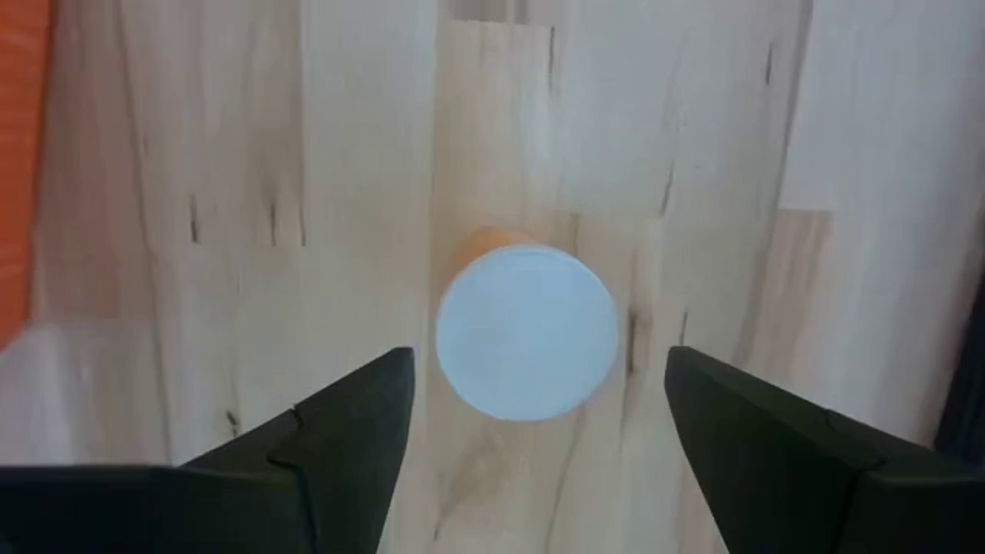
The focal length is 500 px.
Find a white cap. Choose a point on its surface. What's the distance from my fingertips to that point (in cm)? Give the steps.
Where the fingertips would meet: pixel (541, 365), depth ≈ 10.9 cm
White cap: pixel (528, 322), depth ≈ 12.0 cm
Forward = object depth - fingertip depth = 12.0 - 10.9 = 1.1 cm
Right of the fingertips ≈ -0.2 cm
Down from the fingertips ≈ -0.8 cm
Distance = sqrt(forward^2 + right^2 + down^2) = sqrt(1.1^2 + (-0.2)^2 + (-0.8)^2) = 1.4 cm
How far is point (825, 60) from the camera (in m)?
0.179
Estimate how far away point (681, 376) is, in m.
0.099
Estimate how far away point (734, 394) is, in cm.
8.0
